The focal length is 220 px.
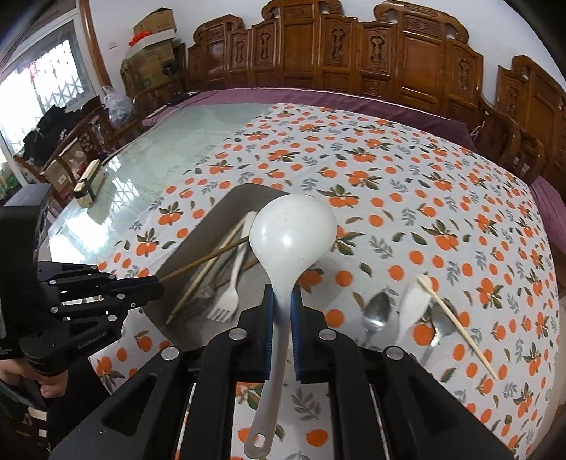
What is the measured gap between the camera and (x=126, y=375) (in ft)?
0.613

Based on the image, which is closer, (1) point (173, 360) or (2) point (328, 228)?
(1) point (173, 360)

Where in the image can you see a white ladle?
(294, 237)

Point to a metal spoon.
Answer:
(379, 311)

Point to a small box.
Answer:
(87, 184)

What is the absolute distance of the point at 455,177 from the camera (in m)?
0.331

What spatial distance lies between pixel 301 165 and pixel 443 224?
266 millimetres

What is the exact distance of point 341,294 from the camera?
0.233 m

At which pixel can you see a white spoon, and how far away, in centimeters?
(414, 308), 20.0 centimeters

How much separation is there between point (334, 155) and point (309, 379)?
40.2 cm

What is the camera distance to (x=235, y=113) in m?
0.611

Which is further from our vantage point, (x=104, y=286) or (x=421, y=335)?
(x=421, y=335)

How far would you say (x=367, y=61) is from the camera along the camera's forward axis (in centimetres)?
80.3

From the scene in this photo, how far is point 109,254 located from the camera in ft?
1.031

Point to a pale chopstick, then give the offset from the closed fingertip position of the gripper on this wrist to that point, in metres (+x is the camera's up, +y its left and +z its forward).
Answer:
[457,325], offset (-0.062, -0.200, 0.044)

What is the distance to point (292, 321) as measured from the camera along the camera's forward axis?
0.312ft

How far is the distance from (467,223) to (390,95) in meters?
0.982

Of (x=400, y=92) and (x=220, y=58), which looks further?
(x=220, y=58)

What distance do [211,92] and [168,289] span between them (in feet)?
5.385

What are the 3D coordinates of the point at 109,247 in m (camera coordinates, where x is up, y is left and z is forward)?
(-0.017, 0.338, 0.330)

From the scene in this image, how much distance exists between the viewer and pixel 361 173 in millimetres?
353

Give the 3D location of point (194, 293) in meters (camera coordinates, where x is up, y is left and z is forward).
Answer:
(-0.069, 0.110, 0.252)

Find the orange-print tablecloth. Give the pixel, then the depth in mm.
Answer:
[389,198], 311 mm
